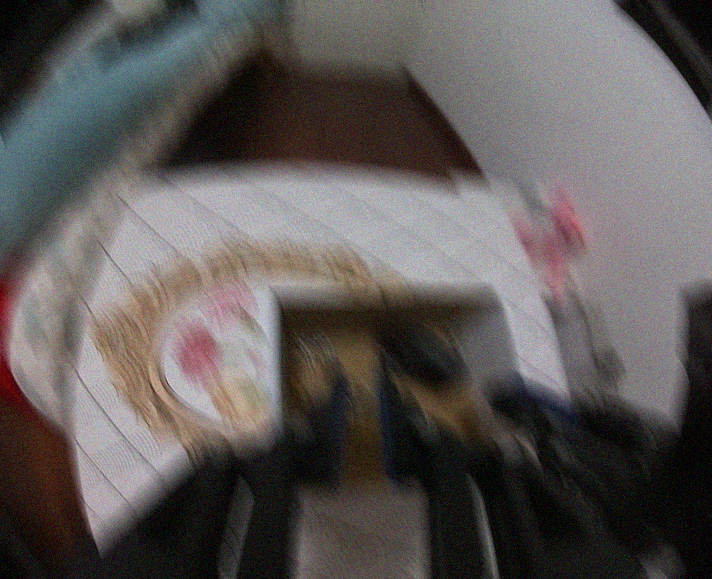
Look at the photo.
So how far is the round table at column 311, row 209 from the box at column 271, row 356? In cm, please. 19.3 cm
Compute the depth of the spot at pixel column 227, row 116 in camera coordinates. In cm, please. 101.5 cm
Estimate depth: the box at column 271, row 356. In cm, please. 14.8 cm
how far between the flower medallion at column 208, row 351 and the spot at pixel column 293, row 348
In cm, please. 7.5 cm
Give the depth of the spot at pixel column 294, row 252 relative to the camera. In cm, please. 26.0 cm
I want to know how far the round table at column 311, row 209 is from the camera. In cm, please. 28.7 cm
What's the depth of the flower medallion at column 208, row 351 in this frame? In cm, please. 20.5 cm
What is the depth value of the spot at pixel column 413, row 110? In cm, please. 135.2 cm
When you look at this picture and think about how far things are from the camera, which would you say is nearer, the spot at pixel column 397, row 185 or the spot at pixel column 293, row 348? the spot at pixel column 293, row 348
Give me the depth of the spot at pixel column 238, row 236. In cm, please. 25.5 cm
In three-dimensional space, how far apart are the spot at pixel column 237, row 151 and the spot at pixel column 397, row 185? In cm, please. 92.5 cm
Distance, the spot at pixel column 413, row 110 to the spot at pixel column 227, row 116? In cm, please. 107.5 cm
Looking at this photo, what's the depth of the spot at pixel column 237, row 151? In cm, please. 91.6 cm
